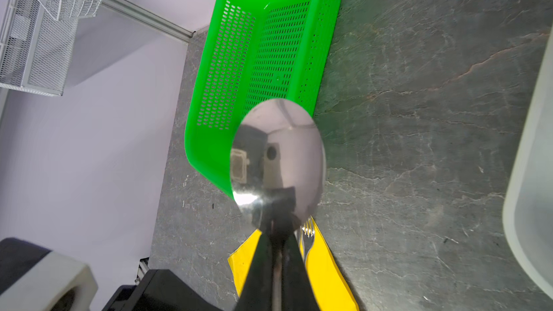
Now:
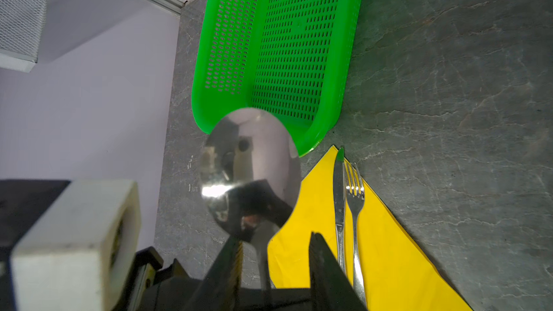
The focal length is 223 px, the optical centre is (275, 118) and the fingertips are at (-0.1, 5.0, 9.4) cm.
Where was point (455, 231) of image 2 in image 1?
[375, 278]
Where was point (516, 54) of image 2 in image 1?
[427, 140]
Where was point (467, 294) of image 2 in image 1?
out of view
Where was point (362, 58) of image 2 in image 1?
[322, 118]
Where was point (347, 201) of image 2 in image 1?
[302, 239]
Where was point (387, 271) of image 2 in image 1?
[325, 304]
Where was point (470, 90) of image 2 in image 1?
[395, 162]
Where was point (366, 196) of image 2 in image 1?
[316, 237]
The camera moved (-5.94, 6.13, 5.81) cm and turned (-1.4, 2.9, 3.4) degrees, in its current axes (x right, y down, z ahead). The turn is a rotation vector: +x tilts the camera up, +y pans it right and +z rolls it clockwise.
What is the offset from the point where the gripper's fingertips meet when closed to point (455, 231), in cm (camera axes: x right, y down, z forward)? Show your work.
In image 1: (375, 278)
Lens distortion: small
Corrected for the turn = (375, 278) rotated by (1.4, -2.9, -3.4) degrees = (369, 261)
Shift in x = 369 - 455 = -86 px
Pixels from centre = 369 - 275 = 94 px
Depth = (focal length * move right - pixels from centre * move ahead) / shift = (223 * (-5.94) - 94 * 5.81) / (-86) = (-1324.62 - 546.14) / (-86) = -1870.76 / (-86) = 21.8 cm
Right of the camera ≈ 17.6 cm
Down from the camera ≈ 10.3 cm
From the fingertips = (right, down, depth) - fingertips = (17.6, 10.3, 21.8) - (-0.1, 5.0, 9.4) = (17.7, 5.3, 12.4) cm
Between the fingers? no
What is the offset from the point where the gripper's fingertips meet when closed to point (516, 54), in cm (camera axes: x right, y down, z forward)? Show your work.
In image 1: (427, 140)
Lens distortion: small
Corrected for the turn = (427, 140) rotated by (1.4, -2.9, -3.4) degrees = (412, 125)
Shift in x = 412 - 516 = -104 px
Pixels from centre = 412 - 275 = 137 px
Depth = (focal length * move right - pixels from centre * move ahead) / shift = (223 * (-5.94) - 137 * 5.81) / (-104) = (-1324.62 - 795.97) / (-104) = -2120.59 / (-104) = 20.4 cm
Right of the camera ≈ 22.1 cm
Down from the camera ≈ -5.5 cm
From the fingertips = (right, down, depth) - fingertips = (22.1, -5.5, 20.4) - (-0.1, 5.0, 9.4) = (22.2, -10.5, 11.0) cm
Between the fingers? no
